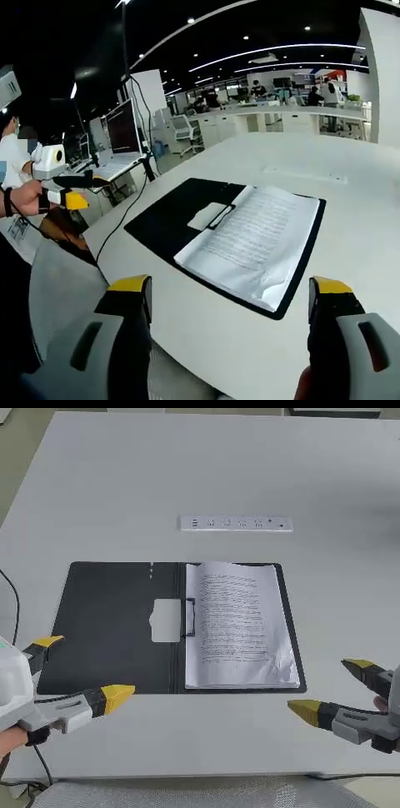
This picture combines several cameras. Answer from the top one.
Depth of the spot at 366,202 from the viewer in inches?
Roughly 11.5 inches.
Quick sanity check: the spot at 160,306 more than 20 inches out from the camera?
no
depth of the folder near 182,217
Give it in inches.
The folder near 182,217 sits about 19.0 inches away.
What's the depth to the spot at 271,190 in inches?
17.3 inches.
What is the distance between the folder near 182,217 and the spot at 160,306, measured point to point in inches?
~10.2 inches
